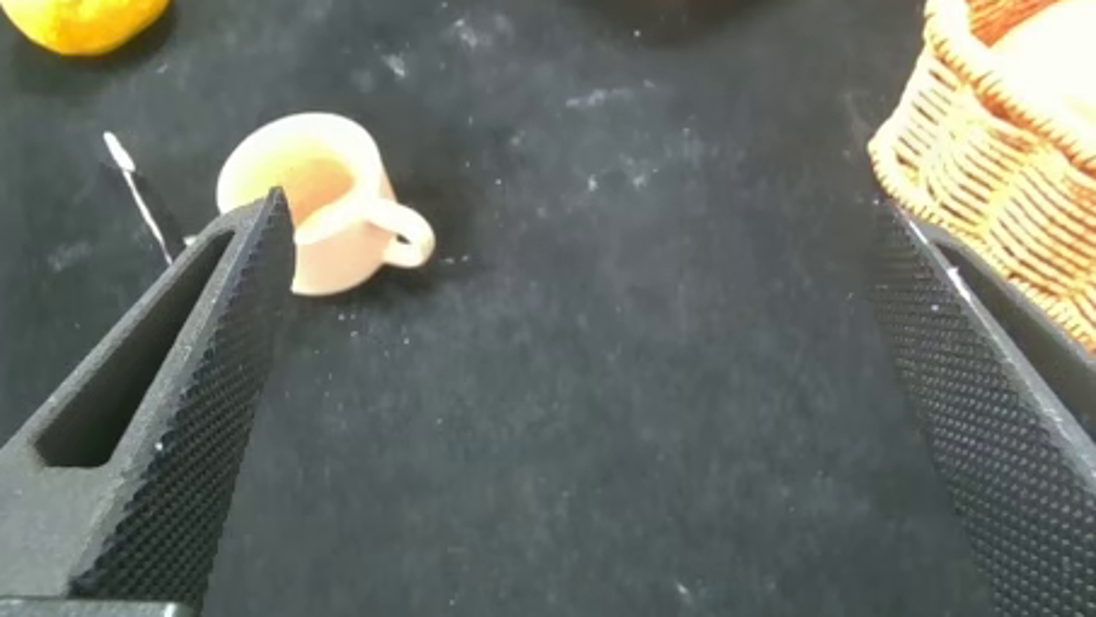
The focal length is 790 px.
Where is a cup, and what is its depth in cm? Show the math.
Location: (313, 156)
Opposite edges: (264, 125), (365, 279)
Apparent size = √((365 − 264)² + (279 − 125)²) = 184 px
True size ≈ 6.4 cm
Distance from the camera = focal length × true size ÷ apparent size = 790 × 6.4 ÷ 184 = 27.5 cm
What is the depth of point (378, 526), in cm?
23.7
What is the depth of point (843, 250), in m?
0.269
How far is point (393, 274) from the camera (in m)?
0.284
